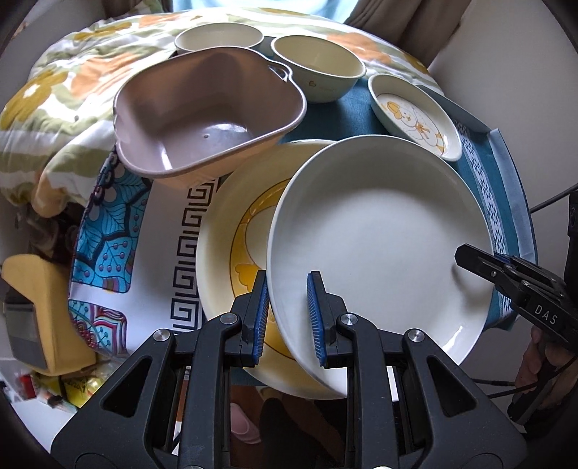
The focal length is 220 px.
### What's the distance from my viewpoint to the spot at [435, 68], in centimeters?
about 89.8 centimeters

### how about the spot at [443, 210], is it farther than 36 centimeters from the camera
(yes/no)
no

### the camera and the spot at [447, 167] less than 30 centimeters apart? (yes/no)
yes

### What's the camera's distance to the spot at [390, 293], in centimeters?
about 14.6 centimeters

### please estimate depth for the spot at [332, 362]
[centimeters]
about 6.7 centimeters

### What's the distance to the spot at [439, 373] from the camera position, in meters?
about 0.049 meters

